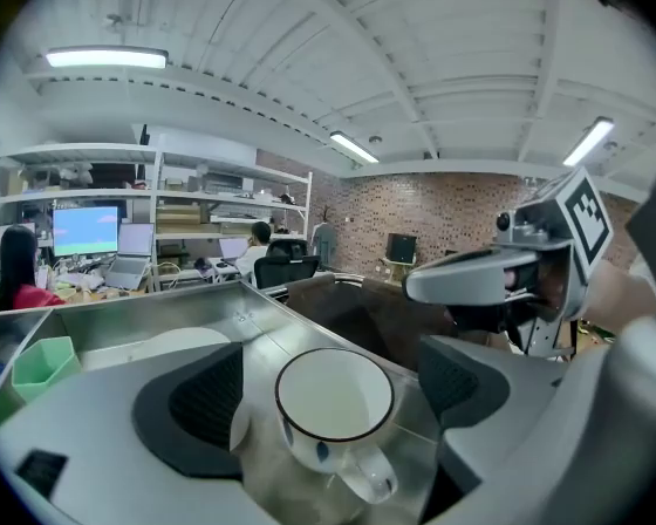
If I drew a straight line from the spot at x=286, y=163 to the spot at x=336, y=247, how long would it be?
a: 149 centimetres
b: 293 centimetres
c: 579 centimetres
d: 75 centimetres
b
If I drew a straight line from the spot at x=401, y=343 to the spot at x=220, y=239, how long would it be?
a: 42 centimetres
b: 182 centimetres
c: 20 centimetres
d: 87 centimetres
b
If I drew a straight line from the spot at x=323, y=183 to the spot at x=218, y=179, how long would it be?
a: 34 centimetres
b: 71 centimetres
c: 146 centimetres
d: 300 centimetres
d
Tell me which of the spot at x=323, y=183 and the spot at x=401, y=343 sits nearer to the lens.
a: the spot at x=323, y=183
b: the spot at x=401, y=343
b
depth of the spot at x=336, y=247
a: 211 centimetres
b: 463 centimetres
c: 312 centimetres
b
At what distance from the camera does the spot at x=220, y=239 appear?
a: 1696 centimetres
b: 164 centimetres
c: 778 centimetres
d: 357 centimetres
b
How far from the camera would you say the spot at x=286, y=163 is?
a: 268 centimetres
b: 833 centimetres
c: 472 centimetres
c
